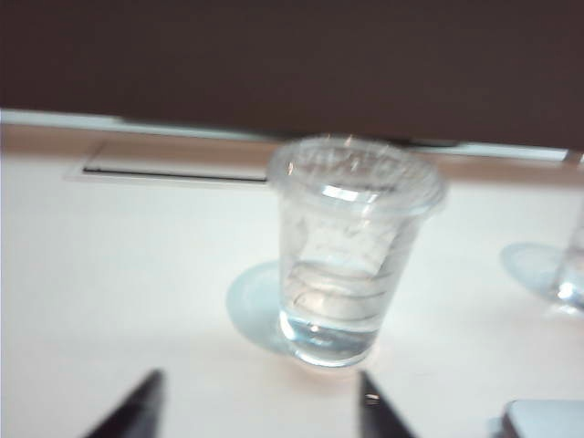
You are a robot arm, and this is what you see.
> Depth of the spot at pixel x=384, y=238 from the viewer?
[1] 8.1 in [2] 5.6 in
1
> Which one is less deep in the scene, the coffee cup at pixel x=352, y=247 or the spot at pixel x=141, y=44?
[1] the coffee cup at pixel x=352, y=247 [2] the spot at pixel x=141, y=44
1
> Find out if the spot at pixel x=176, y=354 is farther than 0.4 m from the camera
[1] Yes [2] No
2
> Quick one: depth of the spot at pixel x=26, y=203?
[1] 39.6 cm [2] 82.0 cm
1
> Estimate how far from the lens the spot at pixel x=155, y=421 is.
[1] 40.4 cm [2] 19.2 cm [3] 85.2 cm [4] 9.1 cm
4
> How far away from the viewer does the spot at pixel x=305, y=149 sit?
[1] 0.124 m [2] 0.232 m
2
